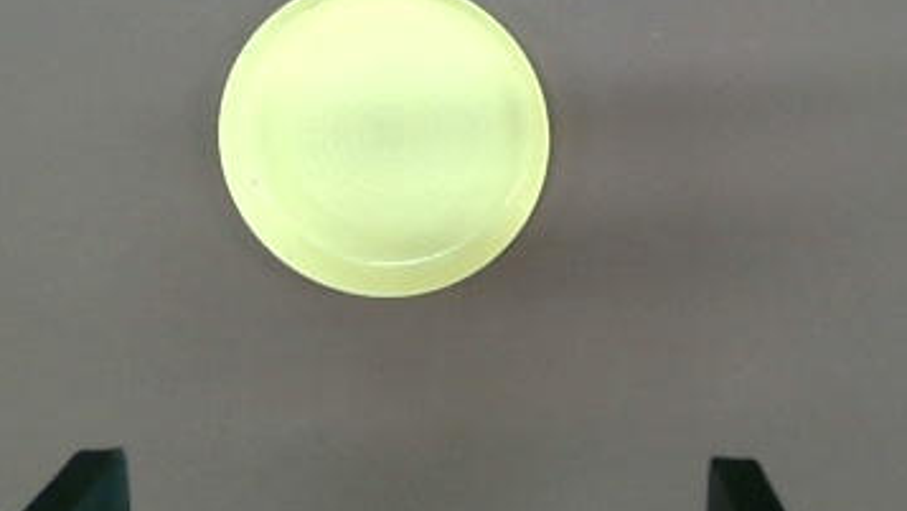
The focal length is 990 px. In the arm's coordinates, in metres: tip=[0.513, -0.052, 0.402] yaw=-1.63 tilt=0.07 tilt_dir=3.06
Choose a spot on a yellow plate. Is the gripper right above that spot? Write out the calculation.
Yellow plate: at (387, 138)
Spot straight below the gripper: (466, 94)
Error right in the image ≈ -0.046 m
Error up in the image ≈ -0.026 m
Image right, in the arm's axes = (cos(yaw), sin(yaw)) = (cos(-1.63), sin(-1.63)) = (-0.059, -0.998)
Image up, in the arm's axes = (-sin(yaw), cos(yaw)) = (0.998, -0.059)
Move = error right × image right + error up × image up = -0.046 × (-0.059, -0.998) + (-0.026) × (0.998, -0.059) = (-0.023, 0.047) m
Target = tip + move = (0.513, -0.052) + (-0.023, 0.047) = (0.490, -0.005) m
Length of the move = √((-0.023)² + 0.047²) = 0.052 m
Lined up (within 0.02 m)? 0.052 ≥ 0.02, so no
